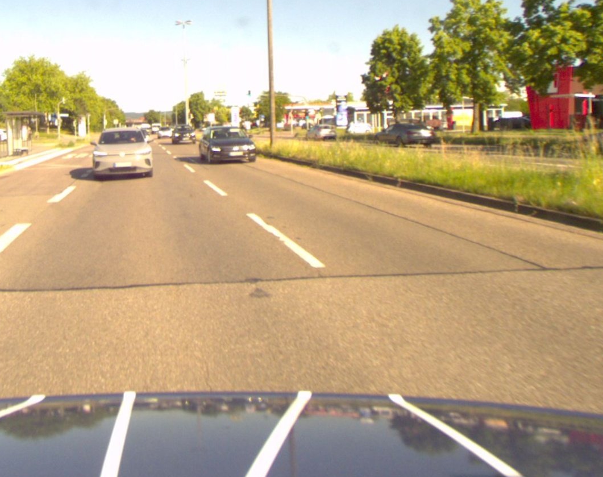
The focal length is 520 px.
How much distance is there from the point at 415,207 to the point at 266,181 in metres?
5.25

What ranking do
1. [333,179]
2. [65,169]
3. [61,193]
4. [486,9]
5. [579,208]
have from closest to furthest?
[579,208]
[61,193]
[333,179]
[65,169]
[486,9]

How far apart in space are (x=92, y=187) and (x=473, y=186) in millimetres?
9204

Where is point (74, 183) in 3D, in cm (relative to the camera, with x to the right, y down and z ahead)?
(-695, -152, 1500)

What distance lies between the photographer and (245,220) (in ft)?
29.4

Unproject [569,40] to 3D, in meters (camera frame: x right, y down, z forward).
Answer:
(13.35, -10.62, 31.49)

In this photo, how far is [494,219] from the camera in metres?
9.20

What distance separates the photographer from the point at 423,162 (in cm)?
1371

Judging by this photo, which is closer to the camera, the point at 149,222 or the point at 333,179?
the point at 149,222

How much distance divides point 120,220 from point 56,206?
8.38 feet

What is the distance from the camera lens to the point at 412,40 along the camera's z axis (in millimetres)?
54305

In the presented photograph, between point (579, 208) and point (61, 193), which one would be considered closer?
point (579, 208)

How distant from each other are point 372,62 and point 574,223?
168 ft

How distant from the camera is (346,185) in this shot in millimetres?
13449

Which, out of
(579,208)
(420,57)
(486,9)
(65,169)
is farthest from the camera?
(420,57)

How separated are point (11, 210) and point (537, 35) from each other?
30.9 metres

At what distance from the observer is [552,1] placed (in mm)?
36189

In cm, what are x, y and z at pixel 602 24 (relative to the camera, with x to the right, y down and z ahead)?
(1553, -1190, 3301)

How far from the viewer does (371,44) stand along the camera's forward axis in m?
57.7

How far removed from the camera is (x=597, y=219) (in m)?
8.22

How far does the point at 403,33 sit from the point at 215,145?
42.3m

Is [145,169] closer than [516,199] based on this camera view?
No

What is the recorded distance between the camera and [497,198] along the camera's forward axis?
999cm
